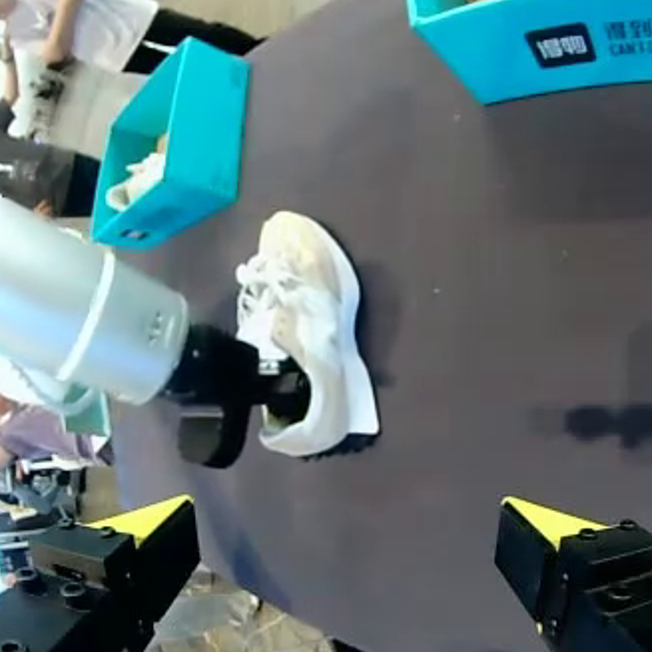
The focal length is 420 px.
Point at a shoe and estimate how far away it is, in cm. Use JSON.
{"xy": [302, 290], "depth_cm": 41.9}
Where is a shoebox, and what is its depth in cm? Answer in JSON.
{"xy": [186, 112], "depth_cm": 54.0}
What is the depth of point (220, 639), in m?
2.12
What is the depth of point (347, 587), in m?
0.47
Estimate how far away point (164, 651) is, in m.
2.77
